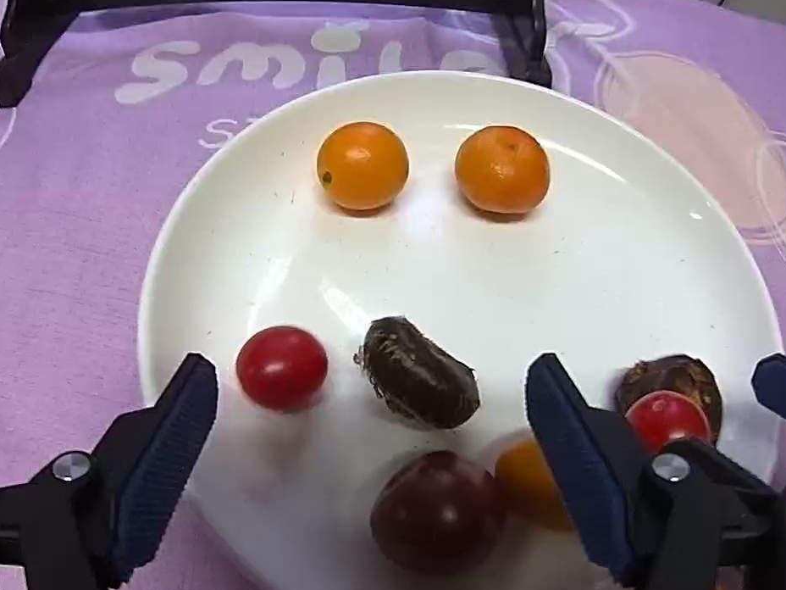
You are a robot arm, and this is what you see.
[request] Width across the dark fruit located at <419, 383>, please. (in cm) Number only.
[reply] 2.6
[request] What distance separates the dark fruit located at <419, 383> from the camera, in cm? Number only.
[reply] 16.1
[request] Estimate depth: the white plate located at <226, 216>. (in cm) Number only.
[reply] 20.6
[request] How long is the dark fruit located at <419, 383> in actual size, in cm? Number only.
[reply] 4.5
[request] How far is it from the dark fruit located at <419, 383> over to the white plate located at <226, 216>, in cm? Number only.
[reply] 10.2
